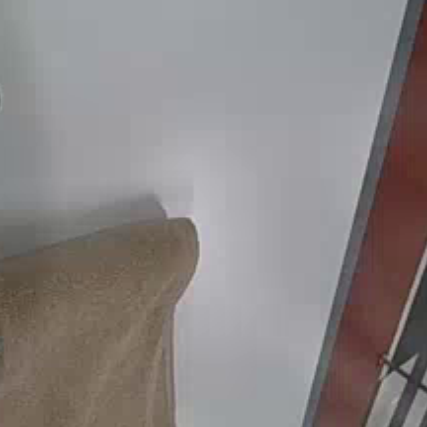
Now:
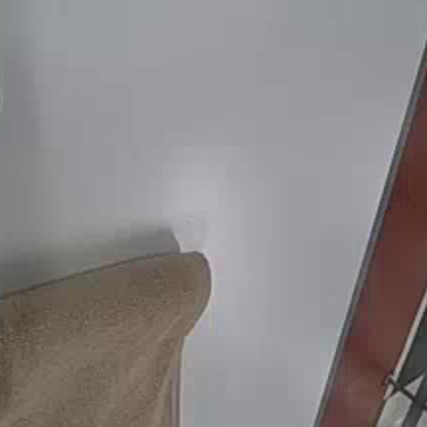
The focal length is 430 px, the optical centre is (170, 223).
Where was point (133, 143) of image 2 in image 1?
[116, 106]
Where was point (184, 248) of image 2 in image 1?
[171, 214]
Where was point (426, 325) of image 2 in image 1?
[418, 304]
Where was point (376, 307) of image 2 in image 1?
[369, 288]
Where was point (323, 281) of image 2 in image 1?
[313, 251]
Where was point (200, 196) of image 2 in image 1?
[186, 162]
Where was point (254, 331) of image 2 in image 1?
[246, 301]
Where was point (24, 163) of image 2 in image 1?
[6, 126]
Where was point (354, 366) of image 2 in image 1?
[350, 348]
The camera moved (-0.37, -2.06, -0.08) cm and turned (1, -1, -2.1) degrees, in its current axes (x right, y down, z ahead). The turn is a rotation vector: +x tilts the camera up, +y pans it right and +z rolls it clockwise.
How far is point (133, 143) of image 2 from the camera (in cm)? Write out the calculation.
In image 1: (116, 106)
Lens distortion: small
Corrected for the turn = (116, 106) rotated by (-1, 1, 2.1) degrees = (128, 112)
Shift in y = 112 - 143 = -31 px
Pixels from centre = 112 - 223 = -111 px
Depth = (focal length * move down - pixels from centre * move ahead) / shift = (430 * (-2.06) - (-111) * (-0.08)) / (-31) = (-885.8 - 8.88) / (-31) = -894.68 / (-31) = 28.9 cm
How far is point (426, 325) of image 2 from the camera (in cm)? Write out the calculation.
In image 1: (418, 304)
Lens distortion: small
Corrected for the turn = (418, 304) rotated by (-1, 1, 2.1) degrees = (426, 322)
Shift in y = 322 - 325 = -3 px, too small to triangulate
Depth ≈ 325.2 cm
